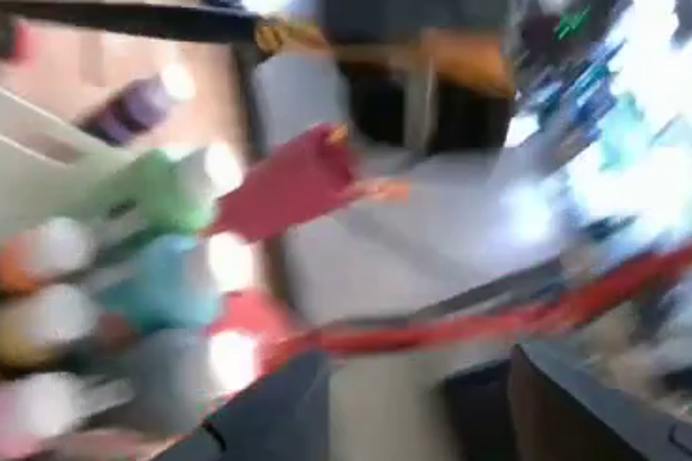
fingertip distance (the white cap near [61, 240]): 24.7 cm
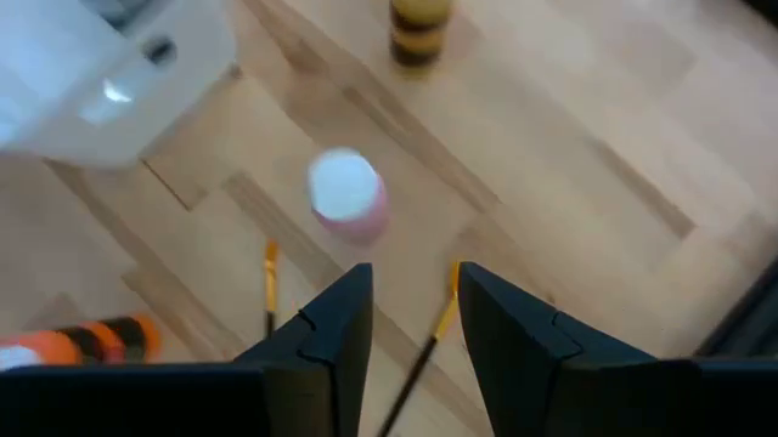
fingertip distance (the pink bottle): 5.3 cm
